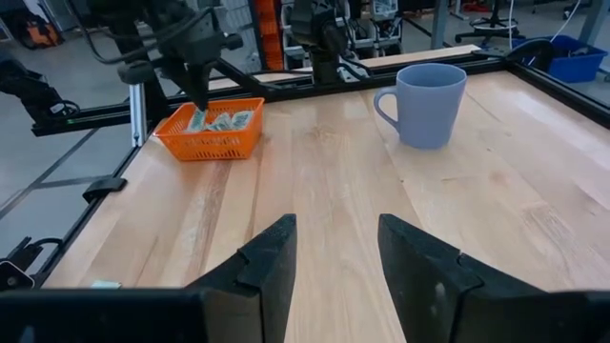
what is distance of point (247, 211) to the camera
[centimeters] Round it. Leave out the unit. 39
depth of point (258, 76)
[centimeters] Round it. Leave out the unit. 77
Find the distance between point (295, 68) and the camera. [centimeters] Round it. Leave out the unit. 230
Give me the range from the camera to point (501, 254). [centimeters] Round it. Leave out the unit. 29
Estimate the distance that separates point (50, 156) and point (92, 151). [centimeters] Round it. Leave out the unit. 35
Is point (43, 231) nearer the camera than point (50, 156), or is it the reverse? point (43, 231)
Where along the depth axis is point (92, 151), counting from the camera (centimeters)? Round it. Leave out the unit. 239
